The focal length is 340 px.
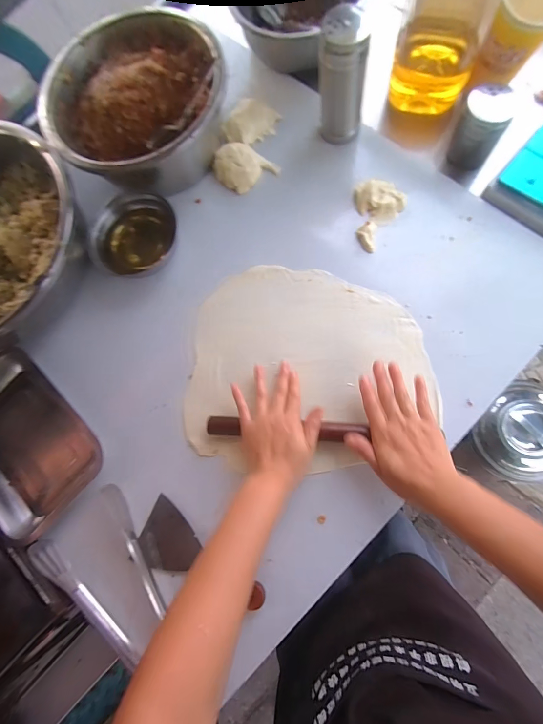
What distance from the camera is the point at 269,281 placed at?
0.51 meters

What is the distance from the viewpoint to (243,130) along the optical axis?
559 mm

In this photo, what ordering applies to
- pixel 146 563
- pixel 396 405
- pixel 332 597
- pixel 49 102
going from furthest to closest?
pixel 332 597
pixel 49 102
pixel 146 563
pixel 396 405

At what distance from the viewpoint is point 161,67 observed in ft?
1.69

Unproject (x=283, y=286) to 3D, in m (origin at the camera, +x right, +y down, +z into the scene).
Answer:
(0.019, -0.111, 0.507)

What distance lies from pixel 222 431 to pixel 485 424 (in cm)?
75.3

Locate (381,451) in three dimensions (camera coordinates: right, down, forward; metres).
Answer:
(0.129, 0.105, 0.400)

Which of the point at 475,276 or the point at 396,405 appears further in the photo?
the point at 475,276

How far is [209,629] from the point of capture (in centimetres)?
28.6

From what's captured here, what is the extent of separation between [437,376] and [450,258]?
17.2 centimetres

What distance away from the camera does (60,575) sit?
45.9cm

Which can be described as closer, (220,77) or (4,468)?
(220,77)

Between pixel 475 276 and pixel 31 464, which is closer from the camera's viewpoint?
pixel 475 276

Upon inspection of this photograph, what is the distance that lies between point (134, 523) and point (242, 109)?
654 mm

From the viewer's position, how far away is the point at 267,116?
57.2 cm

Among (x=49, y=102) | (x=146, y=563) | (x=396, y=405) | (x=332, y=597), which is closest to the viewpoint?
(x=396, y=405)

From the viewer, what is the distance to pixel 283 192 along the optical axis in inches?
23.12

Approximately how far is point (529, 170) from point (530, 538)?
477 millimetres

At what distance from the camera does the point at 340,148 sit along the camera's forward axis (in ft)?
1.83

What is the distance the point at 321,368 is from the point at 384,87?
474 millimetres

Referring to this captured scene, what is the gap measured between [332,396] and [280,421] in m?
0.09

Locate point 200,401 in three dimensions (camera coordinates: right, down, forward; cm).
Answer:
(-10.2, 5.7, 49.6)

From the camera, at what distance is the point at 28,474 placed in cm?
52.8
